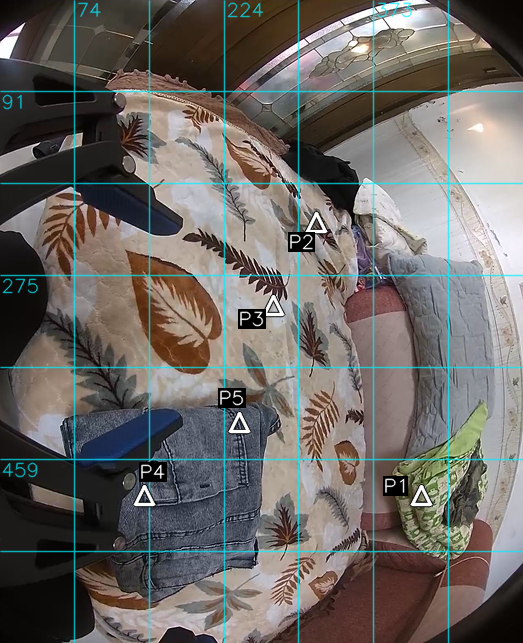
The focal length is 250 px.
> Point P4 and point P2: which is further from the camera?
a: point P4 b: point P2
b
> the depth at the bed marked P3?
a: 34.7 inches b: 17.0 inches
b
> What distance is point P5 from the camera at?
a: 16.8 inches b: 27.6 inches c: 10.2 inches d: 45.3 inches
c
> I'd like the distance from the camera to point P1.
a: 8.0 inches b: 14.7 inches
b
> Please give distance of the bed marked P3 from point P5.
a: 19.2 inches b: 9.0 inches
b
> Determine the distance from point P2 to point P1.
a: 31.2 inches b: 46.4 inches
a
